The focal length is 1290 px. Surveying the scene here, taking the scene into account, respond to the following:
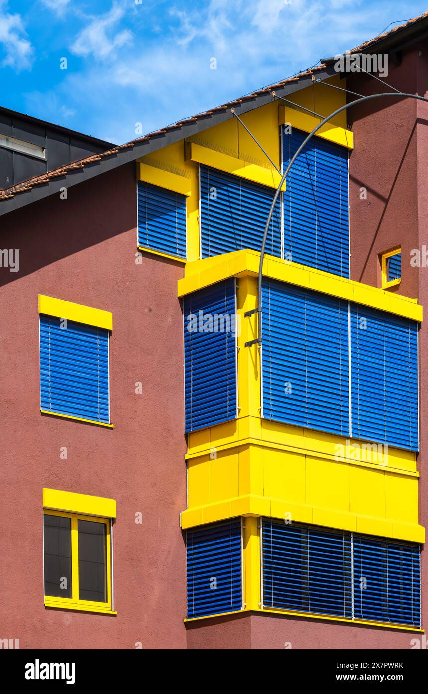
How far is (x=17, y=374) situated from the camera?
22078 millimetres

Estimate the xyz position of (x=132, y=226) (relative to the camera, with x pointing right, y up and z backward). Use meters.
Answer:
(-1.57, 2.32, -24.73)

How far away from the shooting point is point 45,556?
2186 cm

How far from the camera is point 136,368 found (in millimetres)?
23938

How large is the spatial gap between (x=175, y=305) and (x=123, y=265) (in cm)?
135

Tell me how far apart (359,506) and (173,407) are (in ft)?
13.1

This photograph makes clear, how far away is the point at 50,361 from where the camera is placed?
22.7 m

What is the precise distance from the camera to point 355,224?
28.2m

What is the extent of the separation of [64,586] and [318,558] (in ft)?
15.4

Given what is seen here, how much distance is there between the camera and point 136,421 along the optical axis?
77.7 ft

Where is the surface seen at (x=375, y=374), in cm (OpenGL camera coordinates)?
(317, -54, -2528)

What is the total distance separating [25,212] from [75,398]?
3436mm

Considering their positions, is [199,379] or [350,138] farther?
[350,138]

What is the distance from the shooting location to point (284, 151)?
27.7 m

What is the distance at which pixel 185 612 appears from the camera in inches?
920

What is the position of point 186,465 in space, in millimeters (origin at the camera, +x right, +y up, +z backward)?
(-512, -2223, -24234)

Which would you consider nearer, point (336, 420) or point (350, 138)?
point (336, 420)

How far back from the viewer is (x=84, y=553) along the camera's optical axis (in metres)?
22.5

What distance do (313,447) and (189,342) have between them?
3.11m

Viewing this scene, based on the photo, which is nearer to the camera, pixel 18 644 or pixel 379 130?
pixel 18 644
